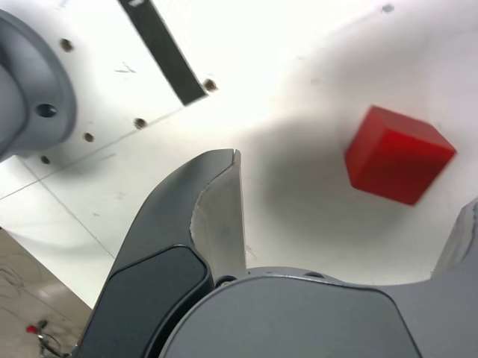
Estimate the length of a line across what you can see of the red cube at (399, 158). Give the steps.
True size ≈ 5.4 cm
Edges: (351, 142), (440, 172)
Apparent size = √((440 − 351)² + (172 − 142)²) = 94 px
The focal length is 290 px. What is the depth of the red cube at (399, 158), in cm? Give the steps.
Distance from the camera = focal length × true size ÷ apparent size = 290 × 5.4 ÷ 94 = 16.7 cm
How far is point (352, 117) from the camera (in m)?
0.191
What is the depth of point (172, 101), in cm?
20.8
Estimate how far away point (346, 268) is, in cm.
26.6
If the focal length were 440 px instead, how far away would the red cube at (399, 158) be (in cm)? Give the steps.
Distance from the camera = focal length × true size ÷ apparent size = 440 × 5.4 ÷ 94 = 25.3 cm
